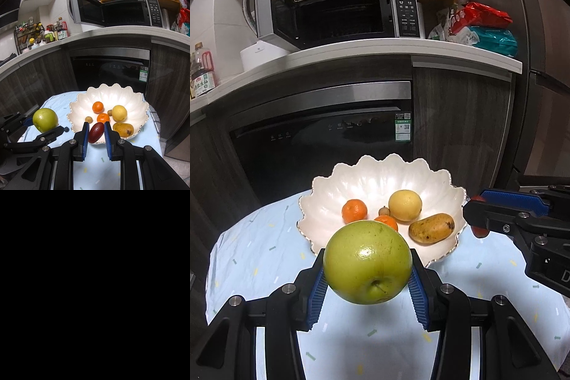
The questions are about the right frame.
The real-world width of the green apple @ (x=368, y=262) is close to 4.5 cm.
